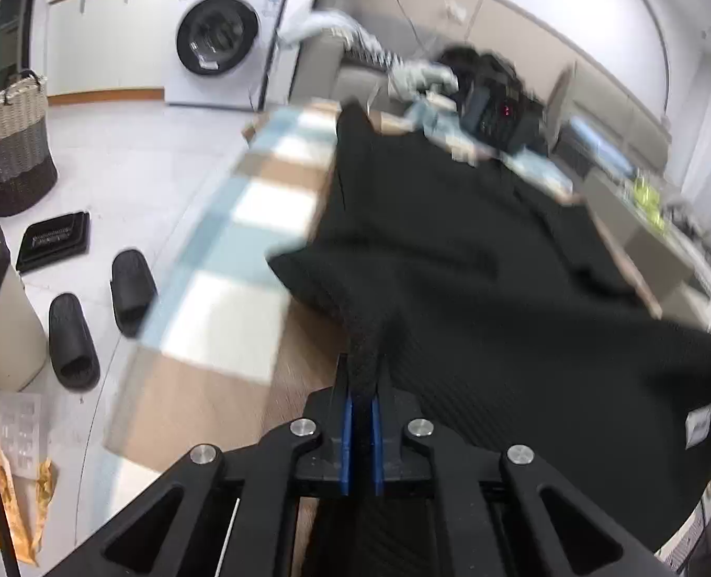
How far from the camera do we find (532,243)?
37.4cm

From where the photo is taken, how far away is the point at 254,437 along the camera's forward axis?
0.155 m

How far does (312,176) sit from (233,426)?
11.06 inches

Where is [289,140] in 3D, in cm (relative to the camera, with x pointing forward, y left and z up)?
(40.4, 9.1, 20.3)

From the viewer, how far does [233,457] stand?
70 millimetres

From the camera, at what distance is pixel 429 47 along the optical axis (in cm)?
190.1

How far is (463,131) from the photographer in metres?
1.084

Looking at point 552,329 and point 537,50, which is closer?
point 552,329

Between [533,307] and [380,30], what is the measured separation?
239.2cm

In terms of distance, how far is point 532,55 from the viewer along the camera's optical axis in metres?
2.082

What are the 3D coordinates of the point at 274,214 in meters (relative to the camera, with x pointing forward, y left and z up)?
(0.286, 0.075, 0.068)

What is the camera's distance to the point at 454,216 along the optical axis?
14.00 inches

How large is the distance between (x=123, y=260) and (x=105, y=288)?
0.100m

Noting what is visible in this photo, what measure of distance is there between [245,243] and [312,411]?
0.192 meters

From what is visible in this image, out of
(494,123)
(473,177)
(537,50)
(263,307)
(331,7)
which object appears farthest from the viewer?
(537,50)

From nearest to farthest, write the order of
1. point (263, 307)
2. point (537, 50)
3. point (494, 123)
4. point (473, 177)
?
point (263, 307), point (473, 177), point (494, 123), point (537, 50)

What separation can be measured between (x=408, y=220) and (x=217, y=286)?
193 millimetres

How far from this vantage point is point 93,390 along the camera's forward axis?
53.5cm

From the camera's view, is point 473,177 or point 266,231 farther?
point 473,177

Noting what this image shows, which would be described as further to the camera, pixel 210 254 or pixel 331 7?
pixel 331 7

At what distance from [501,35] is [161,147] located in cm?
279.1

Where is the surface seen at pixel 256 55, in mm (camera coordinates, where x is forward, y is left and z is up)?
(1418, 574, 1320)

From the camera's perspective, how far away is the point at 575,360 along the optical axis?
0.831 feet
